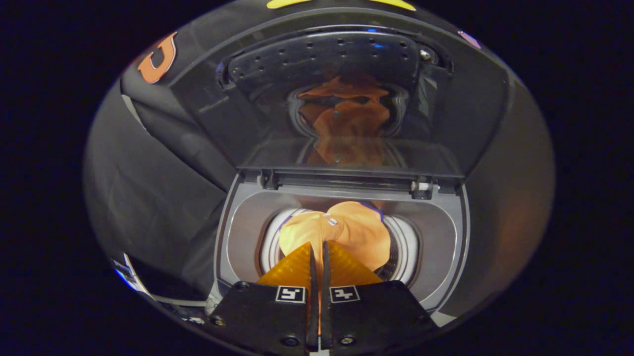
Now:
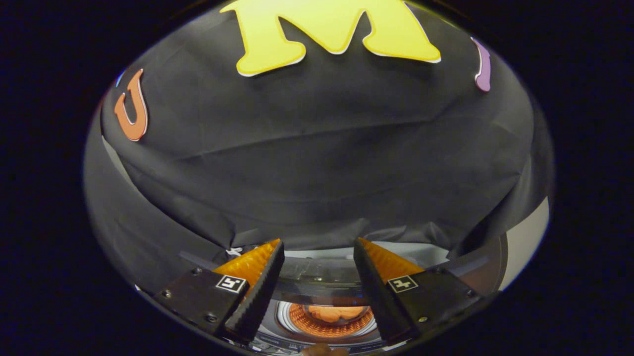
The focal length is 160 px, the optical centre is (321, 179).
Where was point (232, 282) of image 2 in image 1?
on the gripper
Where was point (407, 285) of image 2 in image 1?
on the gripper
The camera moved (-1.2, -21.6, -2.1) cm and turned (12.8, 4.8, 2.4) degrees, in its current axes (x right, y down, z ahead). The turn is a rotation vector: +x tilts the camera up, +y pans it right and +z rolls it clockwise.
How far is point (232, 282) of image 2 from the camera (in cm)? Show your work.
Match in image 1: it moves with the camera, so can't triangulate
Depth ~ 6.1 cm
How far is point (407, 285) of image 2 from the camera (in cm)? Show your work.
Match in image 1: it moves with the camera, so can't triangulate
Depth ~ 5.9 cm
